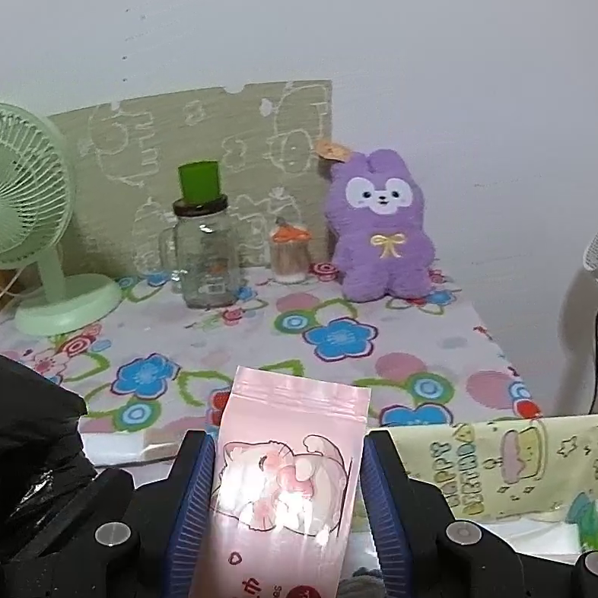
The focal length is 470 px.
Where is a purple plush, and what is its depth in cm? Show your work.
Location: (373, 205)
Edges: (335, 233), (422, 218)
Span in pixels = √((422 - 335)² + (233 - 218)²) = 88 px
True span ≈ 12.1 cm
Distance from the camera = focal length · true span / span in pixels = 470 · 12.1 / 88 = 64.6 cm
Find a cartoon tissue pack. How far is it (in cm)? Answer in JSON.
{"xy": [292, 435], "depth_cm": 12.2}
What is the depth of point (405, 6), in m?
0.549
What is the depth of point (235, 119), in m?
0.638
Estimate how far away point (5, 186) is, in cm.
44.7
